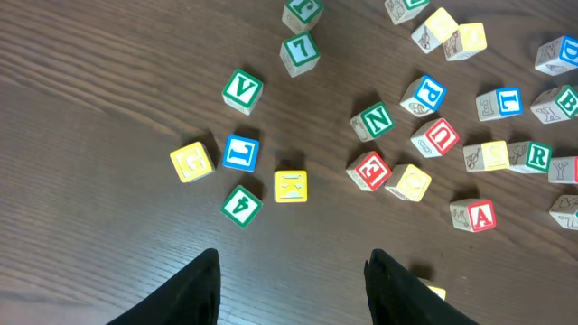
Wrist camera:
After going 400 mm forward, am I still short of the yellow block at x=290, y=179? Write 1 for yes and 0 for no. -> 0
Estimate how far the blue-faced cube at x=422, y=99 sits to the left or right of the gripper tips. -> Right 138 mm.
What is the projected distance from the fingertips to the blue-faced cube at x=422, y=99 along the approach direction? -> 234 mm.
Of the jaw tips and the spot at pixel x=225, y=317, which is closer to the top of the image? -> The jaw tips.
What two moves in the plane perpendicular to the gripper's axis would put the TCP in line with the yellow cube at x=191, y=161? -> Left 92 mm and down 46 mm.
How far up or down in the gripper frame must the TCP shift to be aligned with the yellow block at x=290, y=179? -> Down 67 mm.
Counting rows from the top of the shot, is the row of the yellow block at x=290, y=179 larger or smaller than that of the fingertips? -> Smaller.
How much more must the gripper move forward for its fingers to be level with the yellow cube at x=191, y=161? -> 175 mm.
